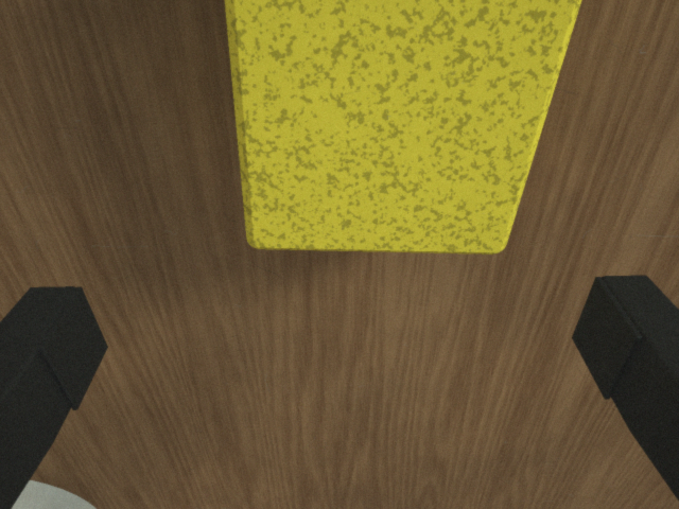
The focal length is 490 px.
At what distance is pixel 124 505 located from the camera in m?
0.26

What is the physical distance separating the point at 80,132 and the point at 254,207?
0.213ft

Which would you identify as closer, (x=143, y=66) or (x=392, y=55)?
(x=392, y=55)

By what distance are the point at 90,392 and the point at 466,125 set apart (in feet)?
0.62

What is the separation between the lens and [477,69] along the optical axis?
9.0 cm

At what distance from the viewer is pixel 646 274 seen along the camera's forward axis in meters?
0.17

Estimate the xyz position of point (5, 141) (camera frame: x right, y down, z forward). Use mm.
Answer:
(-94, -32, 137)

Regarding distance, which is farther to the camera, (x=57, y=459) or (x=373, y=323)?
(x=57, y=459)

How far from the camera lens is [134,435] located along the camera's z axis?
0.736ft

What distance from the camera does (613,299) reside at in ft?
0.31

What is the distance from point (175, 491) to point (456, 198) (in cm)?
23.2

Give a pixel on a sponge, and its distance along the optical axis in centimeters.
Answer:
(390, 119), 9.5 centimeters

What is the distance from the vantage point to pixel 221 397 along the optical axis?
208 millimetres

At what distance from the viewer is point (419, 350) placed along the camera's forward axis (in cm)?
19.2

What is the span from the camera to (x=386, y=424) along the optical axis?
0.731 ft

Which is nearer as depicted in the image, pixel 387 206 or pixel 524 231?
pixel 387 206

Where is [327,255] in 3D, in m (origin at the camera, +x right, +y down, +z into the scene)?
(-0.004, 0.000, 0.163)

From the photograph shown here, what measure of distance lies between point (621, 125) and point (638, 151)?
1.1 cm
